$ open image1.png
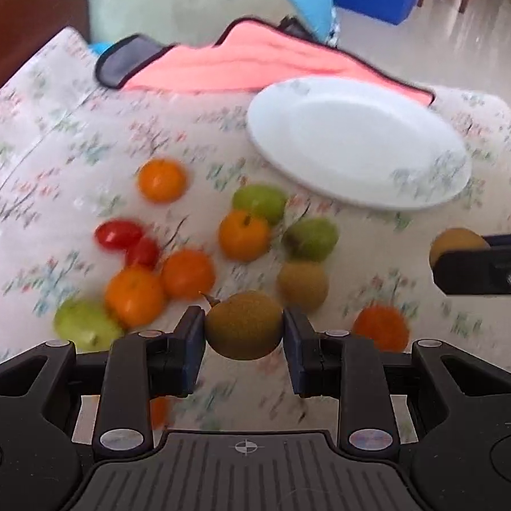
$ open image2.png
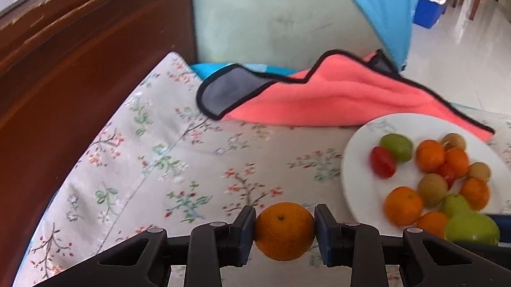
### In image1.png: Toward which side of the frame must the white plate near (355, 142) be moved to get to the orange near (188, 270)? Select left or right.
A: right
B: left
B: left

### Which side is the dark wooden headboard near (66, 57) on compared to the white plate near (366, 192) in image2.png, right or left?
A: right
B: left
B: left

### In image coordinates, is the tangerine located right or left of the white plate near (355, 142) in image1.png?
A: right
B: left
B: left

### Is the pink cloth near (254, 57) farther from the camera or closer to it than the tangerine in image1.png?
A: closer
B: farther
B: farther

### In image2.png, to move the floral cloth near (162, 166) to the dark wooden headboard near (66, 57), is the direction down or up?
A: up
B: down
A: up

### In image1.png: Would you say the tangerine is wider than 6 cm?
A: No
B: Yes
A: No

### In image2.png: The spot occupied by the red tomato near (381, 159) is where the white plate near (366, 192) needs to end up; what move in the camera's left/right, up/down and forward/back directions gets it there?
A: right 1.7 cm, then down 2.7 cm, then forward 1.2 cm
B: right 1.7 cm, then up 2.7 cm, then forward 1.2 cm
B: right 1.7 cm, then up 2.7 cm, then forward 1.2 cm

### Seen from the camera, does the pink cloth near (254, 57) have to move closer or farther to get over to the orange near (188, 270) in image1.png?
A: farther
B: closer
B: closer

